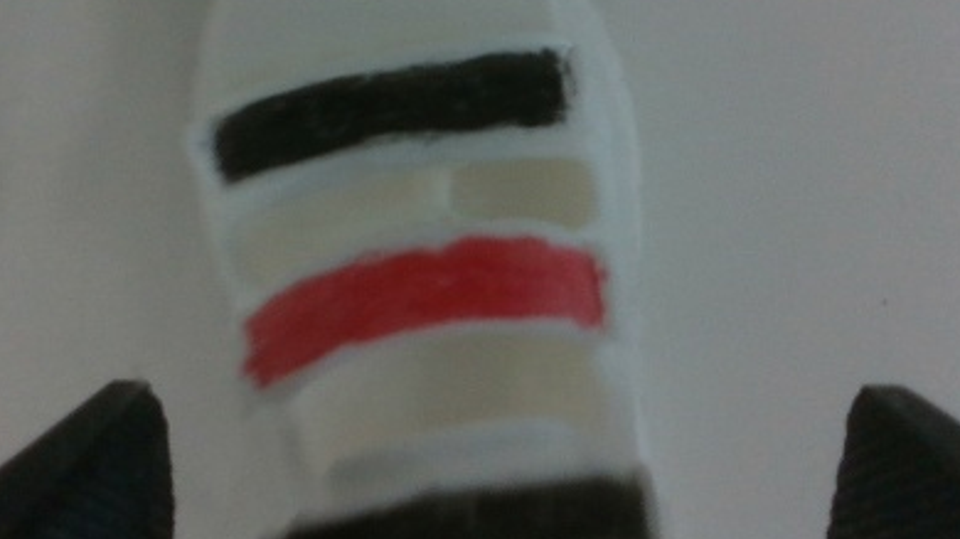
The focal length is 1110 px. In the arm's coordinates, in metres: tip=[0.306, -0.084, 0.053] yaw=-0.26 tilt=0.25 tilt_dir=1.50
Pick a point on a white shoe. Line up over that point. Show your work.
White shoe: pixel (412, 259)
Where the gripper would land: (495, 475)
Offset right in the image ≈ -0.008 m
Offset up in the image ≈ 0.024 m
Image right, in the arm's axes = (cos(yaw), sin(yaw)) = (cos(-0.26), sin(-0.26)) = (0.966, -0.257)
Image up, in the arm's axes = (-sin(yaw), cos(yaw)) = (0.257, 0.966)
Move = offset right × image right + offset up × image up = -0.008 × (0.966, -0.257) + 0.024 × (0.257, 0.966) = (-0.002, 0.025) m
Goal = tip + move = (0.306, -0.084) + (-0.002, 0.025) = (0.304, -0.059) m
Length of the move = √((-0.002)² + 0.025²) = 0.025 m
Lined up already (within 0.02 m)? 0.025 ≥ 0.02, so no
